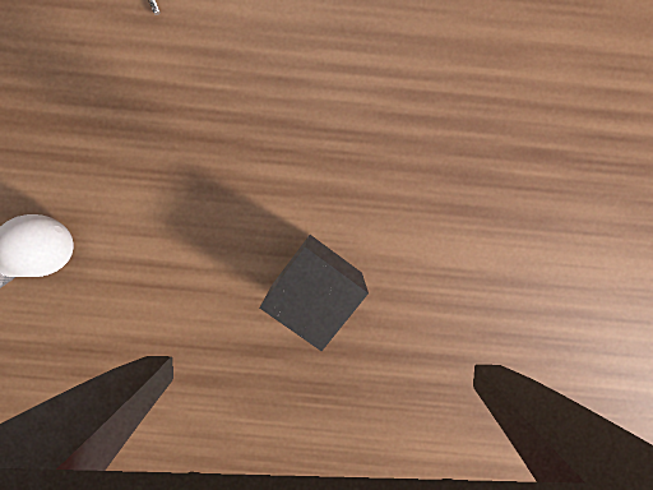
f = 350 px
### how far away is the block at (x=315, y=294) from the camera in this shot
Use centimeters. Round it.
15

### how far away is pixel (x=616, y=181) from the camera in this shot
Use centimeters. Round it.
18

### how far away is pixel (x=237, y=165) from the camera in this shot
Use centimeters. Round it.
18

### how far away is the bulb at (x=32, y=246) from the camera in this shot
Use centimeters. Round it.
16

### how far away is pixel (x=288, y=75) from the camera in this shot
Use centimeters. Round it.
17

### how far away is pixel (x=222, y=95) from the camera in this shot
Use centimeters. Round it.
17

